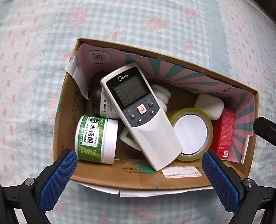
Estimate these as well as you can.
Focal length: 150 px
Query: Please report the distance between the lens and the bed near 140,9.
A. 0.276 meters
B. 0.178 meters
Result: A
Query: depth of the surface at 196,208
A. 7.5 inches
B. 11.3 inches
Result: B
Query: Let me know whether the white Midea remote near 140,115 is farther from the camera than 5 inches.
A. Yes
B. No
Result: A
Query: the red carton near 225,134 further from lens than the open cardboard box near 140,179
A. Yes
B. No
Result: A
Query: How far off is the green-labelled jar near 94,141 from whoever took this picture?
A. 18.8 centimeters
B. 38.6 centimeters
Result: A
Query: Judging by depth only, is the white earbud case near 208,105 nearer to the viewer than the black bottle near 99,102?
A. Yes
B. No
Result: B
